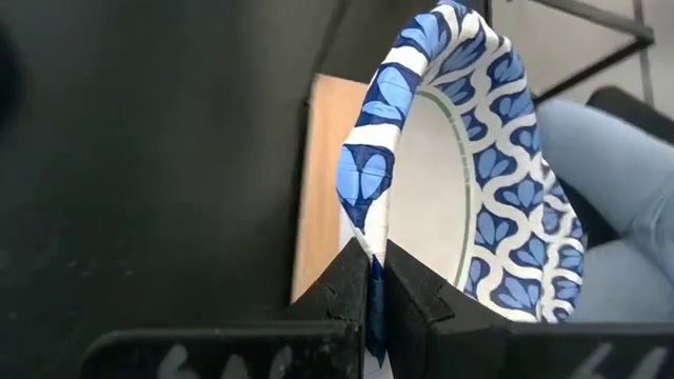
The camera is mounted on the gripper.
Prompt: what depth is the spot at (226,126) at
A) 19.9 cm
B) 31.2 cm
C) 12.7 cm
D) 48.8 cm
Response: B)

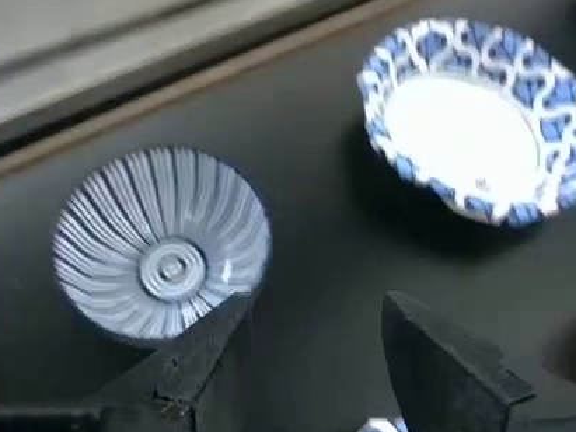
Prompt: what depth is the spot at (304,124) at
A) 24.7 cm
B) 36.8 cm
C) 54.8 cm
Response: B)

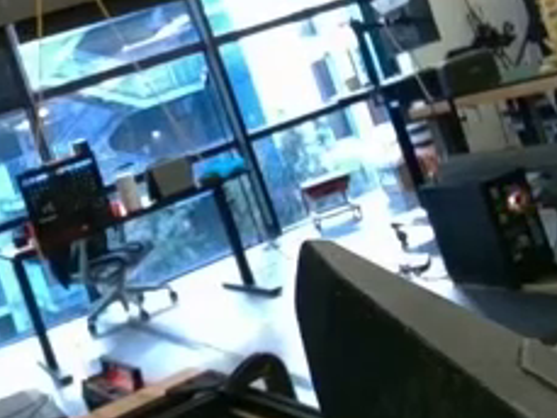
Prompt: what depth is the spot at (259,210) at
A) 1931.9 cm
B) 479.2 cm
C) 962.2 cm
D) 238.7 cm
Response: B)

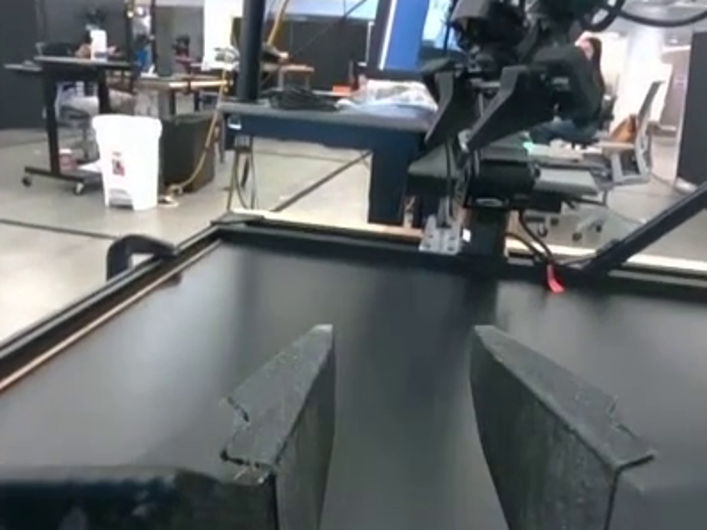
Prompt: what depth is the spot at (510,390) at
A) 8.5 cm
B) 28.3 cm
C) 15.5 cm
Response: A)

